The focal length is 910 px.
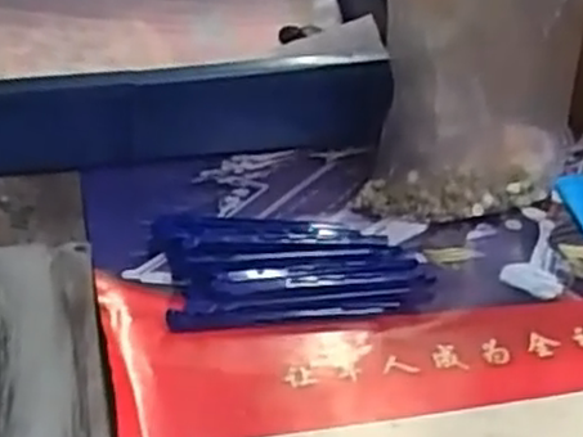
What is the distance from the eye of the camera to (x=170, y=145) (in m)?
0.637

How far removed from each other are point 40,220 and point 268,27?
0.333 meters

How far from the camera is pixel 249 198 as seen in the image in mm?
619

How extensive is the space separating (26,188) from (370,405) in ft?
0.957

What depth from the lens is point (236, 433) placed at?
446 mm

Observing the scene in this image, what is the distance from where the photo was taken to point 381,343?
0.507m

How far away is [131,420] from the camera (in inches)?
17.57

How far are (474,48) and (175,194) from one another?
218 millimetres

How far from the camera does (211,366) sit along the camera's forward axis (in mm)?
489

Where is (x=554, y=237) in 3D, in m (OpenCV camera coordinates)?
(0.165, 0.013, 0.591)

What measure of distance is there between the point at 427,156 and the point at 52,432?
0.336 meters

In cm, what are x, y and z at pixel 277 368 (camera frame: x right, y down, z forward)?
(-0.8, 8.1, 48.5)

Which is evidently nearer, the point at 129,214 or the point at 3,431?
the point at 3,431

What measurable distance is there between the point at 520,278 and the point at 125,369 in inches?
9.52

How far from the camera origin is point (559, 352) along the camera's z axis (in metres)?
0.507

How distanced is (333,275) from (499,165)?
0.170 m

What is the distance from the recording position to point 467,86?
0.551 m

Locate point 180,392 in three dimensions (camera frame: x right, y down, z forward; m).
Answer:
(-0.058, 0.091, 0.467)

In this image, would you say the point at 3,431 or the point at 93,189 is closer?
the point at 3,431

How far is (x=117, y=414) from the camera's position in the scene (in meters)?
0.447
